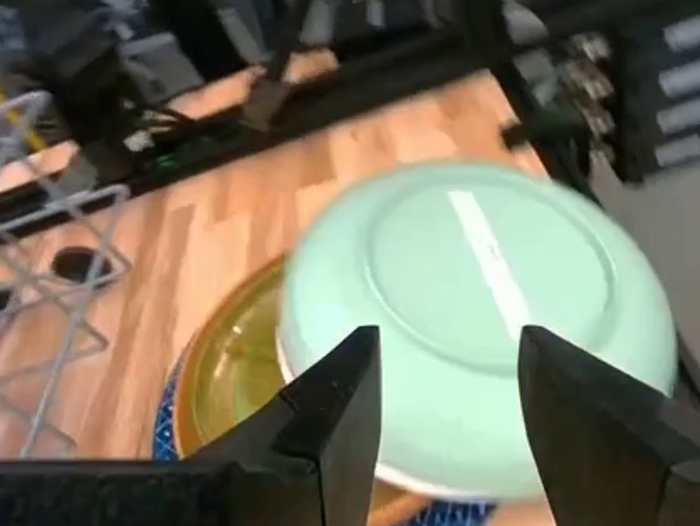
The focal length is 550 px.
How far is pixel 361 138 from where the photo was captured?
47.6 centimetres

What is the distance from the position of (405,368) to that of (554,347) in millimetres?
132

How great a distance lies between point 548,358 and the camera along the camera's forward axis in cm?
8.5

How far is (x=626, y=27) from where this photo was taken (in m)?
0.411

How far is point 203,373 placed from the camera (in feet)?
1.054

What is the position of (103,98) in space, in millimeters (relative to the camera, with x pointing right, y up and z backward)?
(-218, 146, -494)

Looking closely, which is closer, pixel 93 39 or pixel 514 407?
pixel 514 407

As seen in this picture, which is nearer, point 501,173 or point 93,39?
point 501,173

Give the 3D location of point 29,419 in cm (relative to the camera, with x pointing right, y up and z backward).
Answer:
(-21.6, -10.6, -38.1)

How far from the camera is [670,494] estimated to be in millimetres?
54

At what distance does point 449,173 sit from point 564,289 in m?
0.088

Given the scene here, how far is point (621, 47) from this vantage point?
419 mm

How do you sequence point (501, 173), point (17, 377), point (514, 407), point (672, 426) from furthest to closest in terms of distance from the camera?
point (17, 377)
point (501, 173)
point (514, 407)
point (672, 426)

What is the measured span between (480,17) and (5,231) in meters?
0.503

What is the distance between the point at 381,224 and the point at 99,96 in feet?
1.148

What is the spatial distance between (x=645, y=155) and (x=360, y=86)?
0.891ft

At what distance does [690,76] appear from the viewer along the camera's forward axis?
0.440 metres

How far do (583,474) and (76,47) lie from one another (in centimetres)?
49.7

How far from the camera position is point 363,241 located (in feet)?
0.847

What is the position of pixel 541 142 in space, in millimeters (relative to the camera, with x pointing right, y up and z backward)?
(133, 84, -367)

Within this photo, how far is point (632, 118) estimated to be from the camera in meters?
0.458

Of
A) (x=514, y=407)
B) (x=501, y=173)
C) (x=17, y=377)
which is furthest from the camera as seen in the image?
(x=17, y=377)

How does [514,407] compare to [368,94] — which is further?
[368,94]
